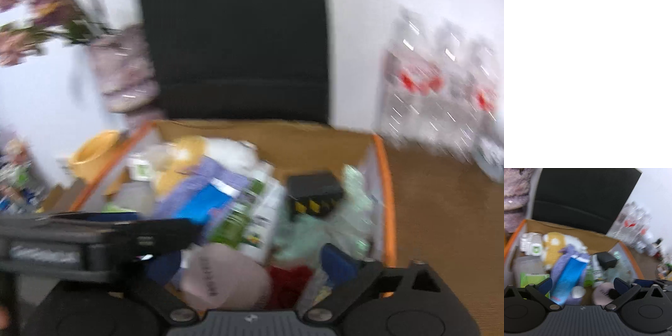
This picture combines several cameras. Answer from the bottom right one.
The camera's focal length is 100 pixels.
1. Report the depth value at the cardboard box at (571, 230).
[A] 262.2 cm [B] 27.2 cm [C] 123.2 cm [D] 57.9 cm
B
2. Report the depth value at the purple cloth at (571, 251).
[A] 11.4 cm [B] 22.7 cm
B
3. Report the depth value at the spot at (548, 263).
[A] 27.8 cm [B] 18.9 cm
B
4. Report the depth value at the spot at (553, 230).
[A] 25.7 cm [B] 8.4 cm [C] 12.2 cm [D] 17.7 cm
A
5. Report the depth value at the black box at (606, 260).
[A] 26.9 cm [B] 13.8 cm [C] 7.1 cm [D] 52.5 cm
A
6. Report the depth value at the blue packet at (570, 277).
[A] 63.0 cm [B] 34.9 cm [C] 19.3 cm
C
